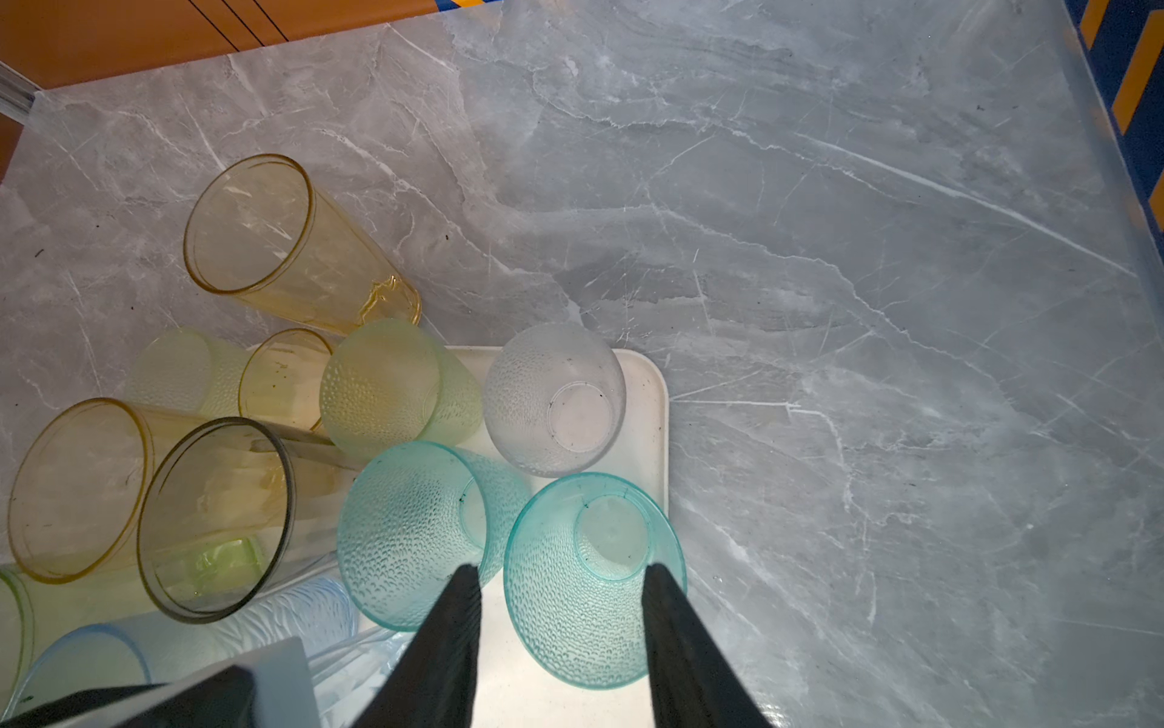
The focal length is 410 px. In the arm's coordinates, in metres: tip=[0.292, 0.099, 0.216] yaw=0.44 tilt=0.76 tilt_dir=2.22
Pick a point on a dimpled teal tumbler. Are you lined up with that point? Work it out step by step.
Dimpled teal tumbler: at (576, 625)
Spot straight below the gripper: (622, 511)
Error right in the picture ≈ -0.015 m
Error up in the picture ≈ -0.036 m
Picture right, in the arm's axes = (cos(yaw), sin(yaw)) = (cos(0.44), sin(0.44)) = (0.905, 0.426)
Picture up, in the arm's axes = (-sin(yaw), cos(yaw)) = (-0.426, 0.905)
Move = error right · picture right + error up · picture up = -0.015 · (0.905, 0.426) + (-0.036) · (-0.426, 0.905) = (0.002, -0.039) m
Target = tip + move = (0.292, 0.099) + (0.002, -0.039) = (0.294, 0.060) m
Distance to move = √(0.002² + (-0.039)²) = 0.039 m
Lined up (within 0.02 m)? 0.039 ≥ 0.02, so no
